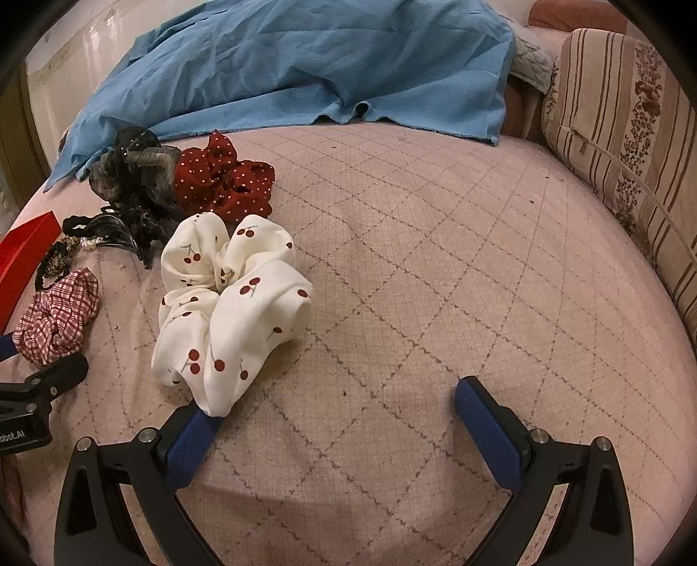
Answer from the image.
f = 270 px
Which sits in front relative to the camera, point (394, 331) or the white cherry-print scrunchie @ (227, 304)?
Options: the white cherry-print scrunchie @ (227, 304) | point (394, 331)
Answer: the white cherry-print scrunchie @ (227, 304)
depth from camera for point (194, 424)
Options: 0.273 m | 0.038 m | 0.141 m | 0.073 m
Answer: 0.073 m
In this picture, how far from the camera is the pink bedcover @ (458, 261)?
Options: 0.154 m | 0.283 m
Answer: 0.154 m
How far does point (166, 315) lie from the point of view of this shot?
Options: 0.229 m | 0.105 m
Answer: 0.105 m
